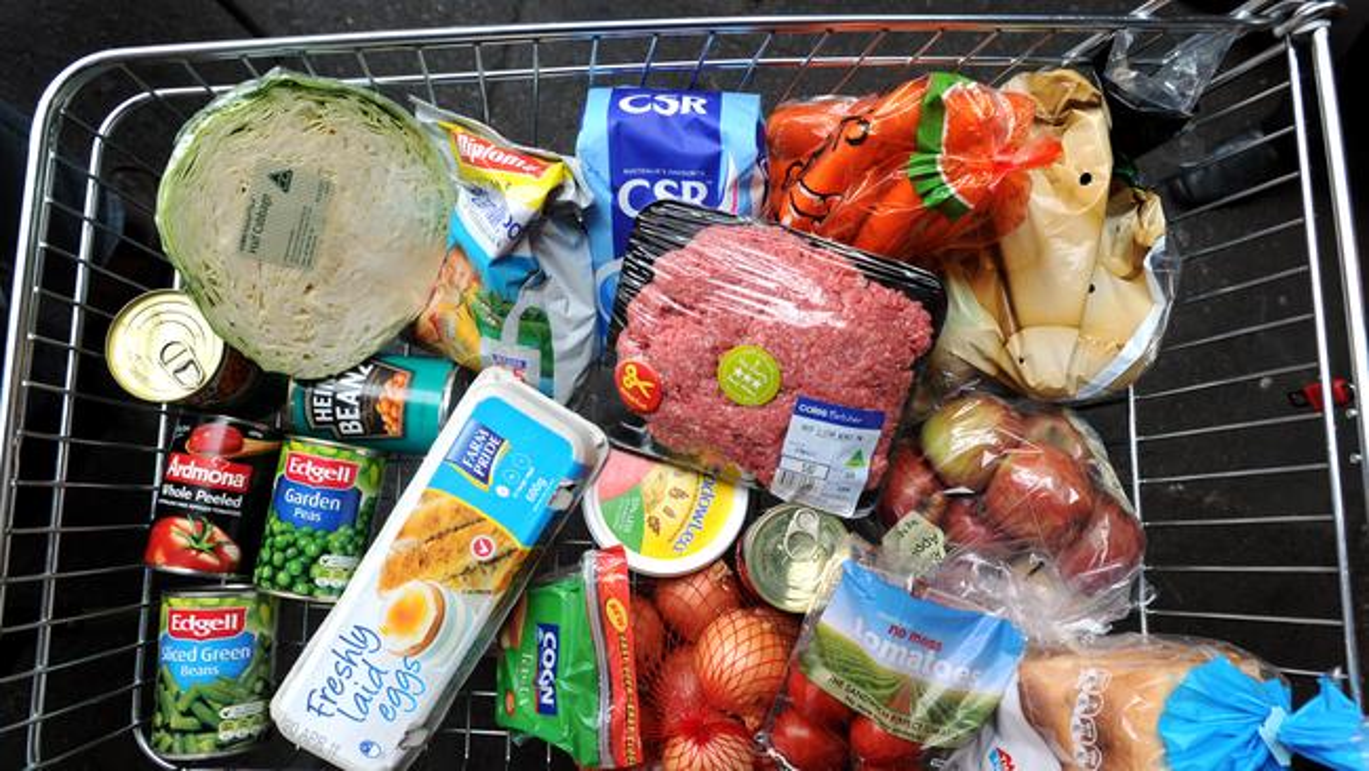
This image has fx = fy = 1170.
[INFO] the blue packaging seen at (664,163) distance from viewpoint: 799 mm
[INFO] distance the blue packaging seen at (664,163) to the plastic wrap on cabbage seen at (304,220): 240 mm
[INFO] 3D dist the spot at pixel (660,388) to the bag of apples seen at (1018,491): 250 mm
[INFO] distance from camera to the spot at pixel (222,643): 754 mm
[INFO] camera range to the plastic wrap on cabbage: 760 mm
